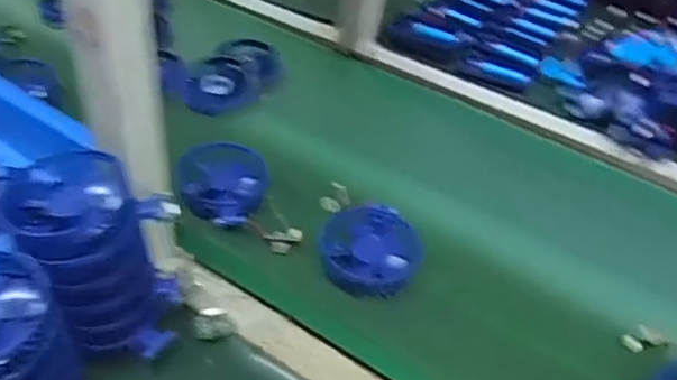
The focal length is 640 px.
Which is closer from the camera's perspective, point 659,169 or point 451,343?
point 451,343

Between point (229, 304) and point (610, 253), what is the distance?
391mm

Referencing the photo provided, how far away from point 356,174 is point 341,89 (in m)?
0.143

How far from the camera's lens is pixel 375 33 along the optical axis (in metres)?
0.845

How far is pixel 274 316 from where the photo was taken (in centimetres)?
53.6

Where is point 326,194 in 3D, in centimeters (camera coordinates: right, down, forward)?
(-1.3, 0.5, 65.3)

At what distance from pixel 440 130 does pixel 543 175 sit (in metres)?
0.123

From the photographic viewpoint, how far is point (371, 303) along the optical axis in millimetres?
569

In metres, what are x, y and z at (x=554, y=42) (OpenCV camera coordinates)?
(0.280, -0.194, 0.894)

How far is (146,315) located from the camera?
1.583ft

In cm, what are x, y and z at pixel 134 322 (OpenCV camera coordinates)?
(-15.7, 10.2, 47.6)

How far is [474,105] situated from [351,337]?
1.198 feet

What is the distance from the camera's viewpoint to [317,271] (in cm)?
58.1

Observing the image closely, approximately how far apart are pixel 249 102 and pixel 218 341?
0.320 meters

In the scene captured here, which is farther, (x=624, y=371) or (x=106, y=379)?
(x=624, y=371)

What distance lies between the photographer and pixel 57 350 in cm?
41.4

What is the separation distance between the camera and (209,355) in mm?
491

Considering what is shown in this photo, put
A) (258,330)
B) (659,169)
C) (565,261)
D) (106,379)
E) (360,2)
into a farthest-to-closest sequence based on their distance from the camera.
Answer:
(360,2) → (659,169) → (565,261) → (258,330) → (106,379)

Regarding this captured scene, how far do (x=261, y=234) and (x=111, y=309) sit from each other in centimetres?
18.2

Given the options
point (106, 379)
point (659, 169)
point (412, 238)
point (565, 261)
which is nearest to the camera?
point (106, 379)

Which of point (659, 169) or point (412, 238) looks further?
point (659, 169)

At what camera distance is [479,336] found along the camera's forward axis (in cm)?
55.9

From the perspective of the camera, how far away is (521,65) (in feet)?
2.763
